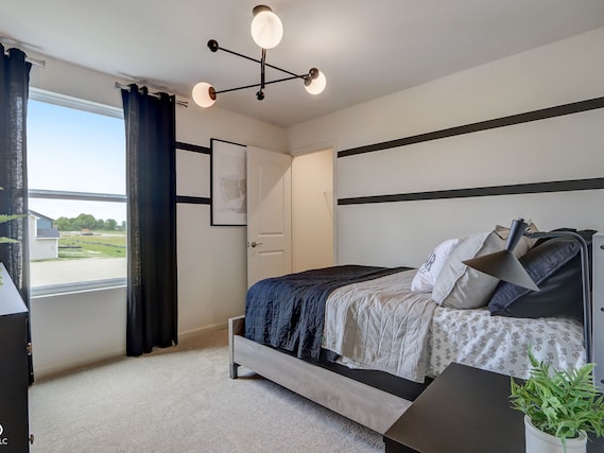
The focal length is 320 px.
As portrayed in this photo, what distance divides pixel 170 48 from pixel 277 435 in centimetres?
276

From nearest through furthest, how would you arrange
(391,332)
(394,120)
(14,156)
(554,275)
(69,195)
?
1. (554,275)
2. (391,332)
3. (14,156)
4. (69,195)
5. (394,120)

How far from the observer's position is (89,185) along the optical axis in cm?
278

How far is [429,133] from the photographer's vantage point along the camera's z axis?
121 inches

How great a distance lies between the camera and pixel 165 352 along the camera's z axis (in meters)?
2.93

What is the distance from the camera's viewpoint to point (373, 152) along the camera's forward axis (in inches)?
137

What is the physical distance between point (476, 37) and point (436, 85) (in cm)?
67

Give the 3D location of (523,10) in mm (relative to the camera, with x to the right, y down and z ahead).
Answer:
(1411, -1378, 2040)

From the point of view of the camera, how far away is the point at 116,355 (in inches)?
112

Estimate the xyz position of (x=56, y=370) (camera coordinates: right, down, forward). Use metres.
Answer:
(-1.97, 1.16, 2.53)

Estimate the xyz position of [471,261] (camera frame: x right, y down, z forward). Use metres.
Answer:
(0.45, 0.09, 0.86)

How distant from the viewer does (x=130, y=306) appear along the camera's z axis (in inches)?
113

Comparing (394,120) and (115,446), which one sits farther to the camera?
(394,120)

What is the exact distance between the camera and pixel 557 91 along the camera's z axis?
7.89 feet

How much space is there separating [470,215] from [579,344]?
1759 mm

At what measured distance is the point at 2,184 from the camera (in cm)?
222

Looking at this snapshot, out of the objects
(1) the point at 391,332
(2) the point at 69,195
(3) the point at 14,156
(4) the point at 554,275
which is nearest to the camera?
(4) the point at 554,275

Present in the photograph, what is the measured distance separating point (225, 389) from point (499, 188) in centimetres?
267

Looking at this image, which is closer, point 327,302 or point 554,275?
point 554,275

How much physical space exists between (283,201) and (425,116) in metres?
1.97

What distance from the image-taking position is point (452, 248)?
1854 mm

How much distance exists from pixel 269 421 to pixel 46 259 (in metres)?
2.18

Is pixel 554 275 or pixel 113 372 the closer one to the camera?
pixel 554 275
